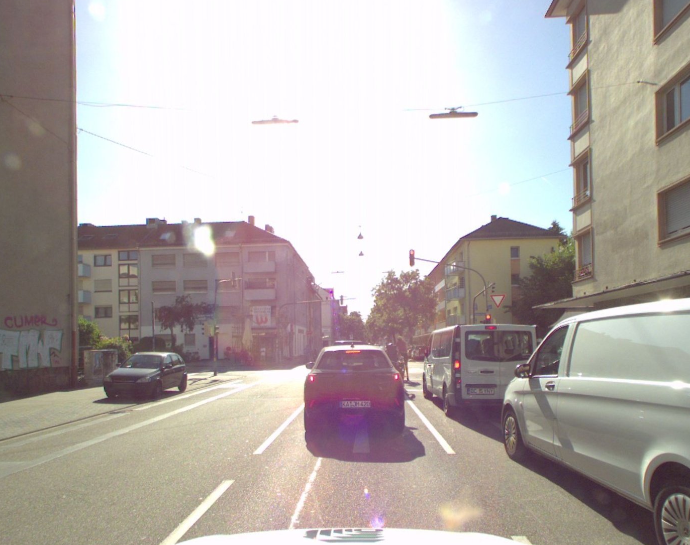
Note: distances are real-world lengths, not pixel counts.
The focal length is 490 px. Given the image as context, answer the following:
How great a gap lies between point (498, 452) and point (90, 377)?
1723cm

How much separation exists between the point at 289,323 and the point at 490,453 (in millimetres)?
46019

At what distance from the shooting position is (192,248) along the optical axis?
5216 cm

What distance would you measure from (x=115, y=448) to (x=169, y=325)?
119 feet

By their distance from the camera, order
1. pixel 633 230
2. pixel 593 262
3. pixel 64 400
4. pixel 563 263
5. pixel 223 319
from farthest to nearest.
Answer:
pixel 223 319, pixel 563 263, pixel 593 262, pixel 633 230, pixel 64 400

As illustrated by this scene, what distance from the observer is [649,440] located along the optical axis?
3.38 metres

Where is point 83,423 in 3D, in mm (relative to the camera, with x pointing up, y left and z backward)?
(-3240, 5696, -10143)

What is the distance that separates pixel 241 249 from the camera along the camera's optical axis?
170ft

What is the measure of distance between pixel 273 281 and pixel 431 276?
1315 inches

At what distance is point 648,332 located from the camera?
147 inches

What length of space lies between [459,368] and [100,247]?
51.1 meters

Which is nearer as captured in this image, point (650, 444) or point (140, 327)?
point (650, 444)

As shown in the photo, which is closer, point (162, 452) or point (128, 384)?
point (162, 452)

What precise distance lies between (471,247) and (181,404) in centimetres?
4219

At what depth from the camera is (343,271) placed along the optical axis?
2015 inches

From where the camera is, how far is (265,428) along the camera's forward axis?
8755mm

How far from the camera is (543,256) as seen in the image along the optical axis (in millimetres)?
50662

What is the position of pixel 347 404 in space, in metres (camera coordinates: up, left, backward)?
(-2.22, -0.03, -8.04)

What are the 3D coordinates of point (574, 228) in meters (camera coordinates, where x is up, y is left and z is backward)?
(1.58, -8.78, -19.28)

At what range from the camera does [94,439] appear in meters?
8.10

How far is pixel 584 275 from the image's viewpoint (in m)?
18.3

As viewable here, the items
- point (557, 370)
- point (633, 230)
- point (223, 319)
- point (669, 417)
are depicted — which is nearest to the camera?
point (669, 417)

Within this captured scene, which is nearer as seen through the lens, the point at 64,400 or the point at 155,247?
the point at 64,400
